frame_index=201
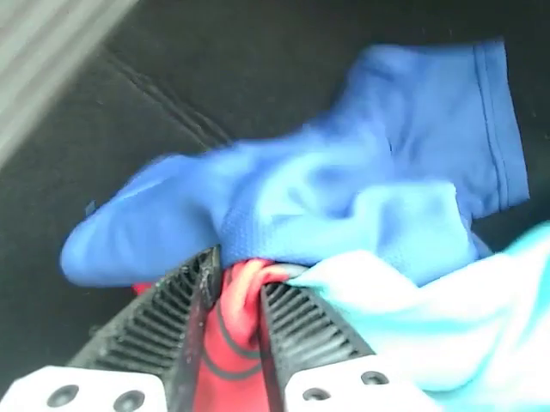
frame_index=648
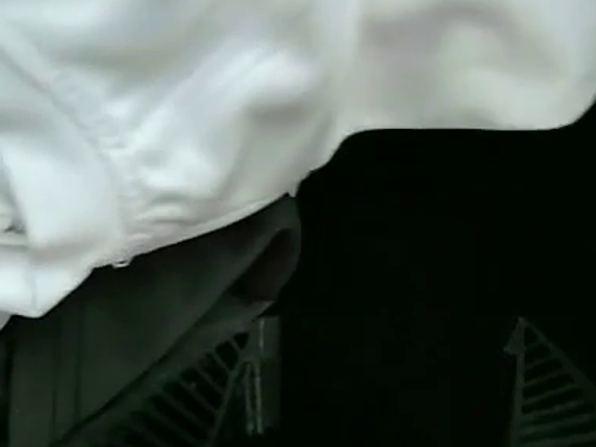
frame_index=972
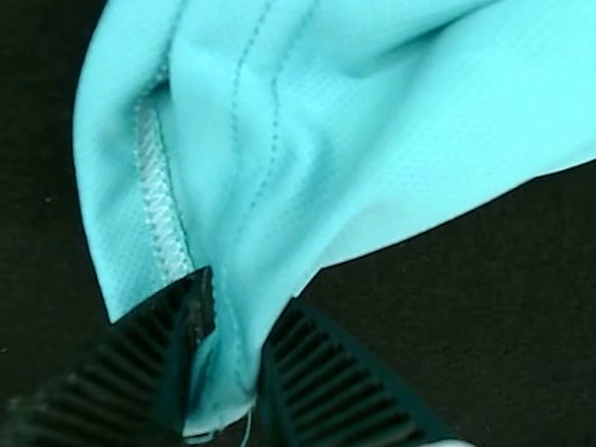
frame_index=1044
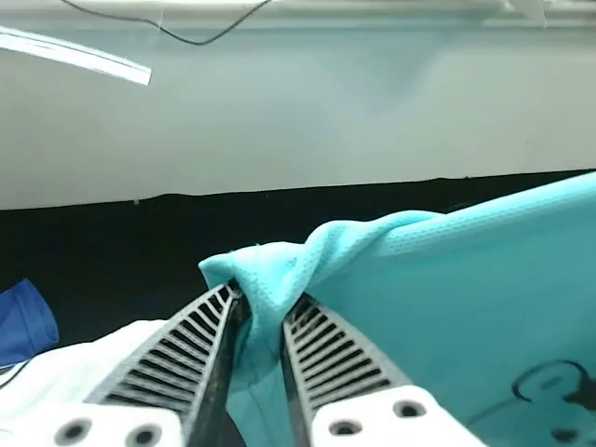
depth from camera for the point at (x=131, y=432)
6.9 centimeters

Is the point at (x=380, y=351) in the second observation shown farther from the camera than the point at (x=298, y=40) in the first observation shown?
nope

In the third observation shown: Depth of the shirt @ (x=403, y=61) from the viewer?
13.1 centimeters

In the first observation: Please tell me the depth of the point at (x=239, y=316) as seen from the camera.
11.7 centimeters

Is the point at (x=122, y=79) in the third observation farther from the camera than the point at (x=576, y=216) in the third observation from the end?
nope

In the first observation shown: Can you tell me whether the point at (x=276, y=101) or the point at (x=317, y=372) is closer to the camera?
the point at (x=317, y=372)

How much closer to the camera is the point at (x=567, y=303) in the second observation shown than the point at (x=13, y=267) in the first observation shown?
7.5 centimeters

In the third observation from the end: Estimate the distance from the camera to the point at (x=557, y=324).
20.8 centimeters

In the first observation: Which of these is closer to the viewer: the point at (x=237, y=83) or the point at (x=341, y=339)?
the point at (x=341, y=339)

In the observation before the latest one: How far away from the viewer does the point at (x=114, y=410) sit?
9.3 centimeters

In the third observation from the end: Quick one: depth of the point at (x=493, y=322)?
21.1 centimeters

